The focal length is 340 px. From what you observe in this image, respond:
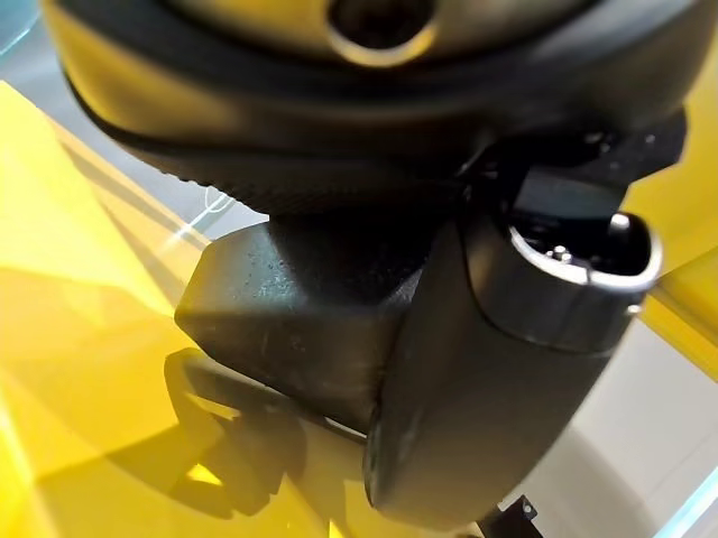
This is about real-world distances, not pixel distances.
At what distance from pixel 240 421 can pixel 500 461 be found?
8.4 centimetres

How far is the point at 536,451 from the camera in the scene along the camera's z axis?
0.068 metres

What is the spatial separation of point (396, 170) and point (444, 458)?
0.188 feet

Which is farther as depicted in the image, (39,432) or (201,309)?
(201,309)

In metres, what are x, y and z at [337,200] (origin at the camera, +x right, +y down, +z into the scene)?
(-0.008, -0.017, 0.069)

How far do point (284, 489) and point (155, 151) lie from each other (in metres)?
0.104

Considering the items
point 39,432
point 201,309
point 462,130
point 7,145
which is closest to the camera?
point 462,130

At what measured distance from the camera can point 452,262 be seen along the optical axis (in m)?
0.058

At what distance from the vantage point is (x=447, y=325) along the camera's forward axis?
61 millimetres

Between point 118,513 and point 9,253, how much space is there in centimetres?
8.5

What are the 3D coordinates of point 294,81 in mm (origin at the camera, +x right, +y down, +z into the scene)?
(-12, -29, 49)

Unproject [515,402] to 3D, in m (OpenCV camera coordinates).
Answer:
(0.025, 0.022, 0.061)

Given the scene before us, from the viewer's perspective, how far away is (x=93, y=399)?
0.090 m

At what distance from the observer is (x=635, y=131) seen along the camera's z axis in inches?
2.05

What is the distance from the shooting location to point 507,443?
2.62 inches

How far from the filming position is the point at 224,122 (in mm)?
54

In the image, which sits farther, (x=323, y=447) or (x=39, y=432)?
(x=323, y=447)

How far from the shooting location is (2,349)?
82mm

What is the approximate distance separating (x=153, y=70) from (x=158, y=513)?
0.306 ft

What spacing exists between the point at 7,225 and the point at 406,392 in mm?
143

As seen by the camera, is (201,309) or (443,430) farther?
(201,309)

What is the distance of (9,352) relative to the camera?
0.083 metres

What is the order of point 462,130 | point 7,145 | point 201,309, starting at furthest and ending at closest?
point 7,145 > point 201,309 > point 462,130
